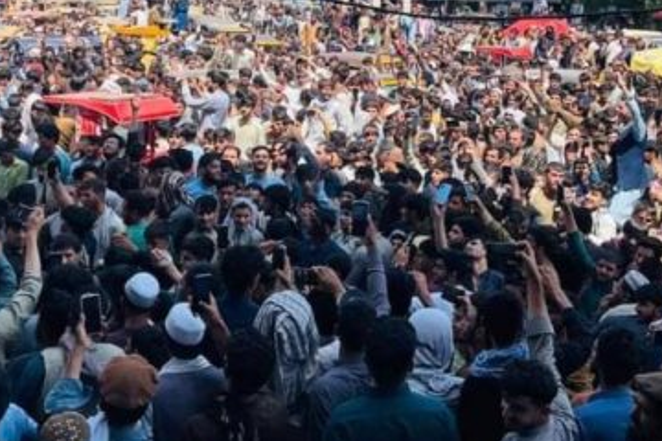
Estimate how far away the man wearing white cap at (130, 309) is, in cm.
594.3
